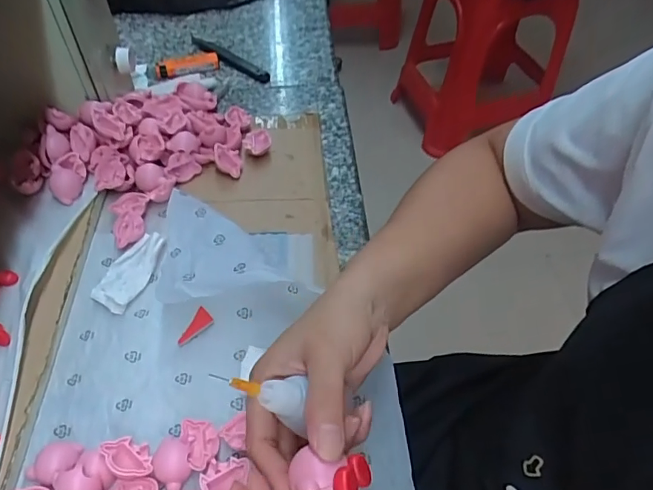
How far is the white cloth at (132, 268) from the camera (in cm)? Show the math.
Opposite edges: (158, 233), (104, 307)
True span ≈ 7.7 cm
Apparent span = √((158 − 104)² + (307 − 233)²) = 92 px
Focal length ≈ 480 px
Distance from the camera = focal length × true span ÷ apparent span = 480 × 7.7 ÷ 92 = 40.2 cm
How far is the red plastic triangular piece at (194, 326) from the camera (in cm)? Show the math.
Opposite edges: (204, 307), (180, 345)
True span ≈ 3.5 cm
Apparent span = √((204 − 180)² + (345 − 307)²) = 45 px
Distance from the camera = focal length × true span ÷ apparent span = 480 × 3.5 ÷ 45 = 37.3 cm
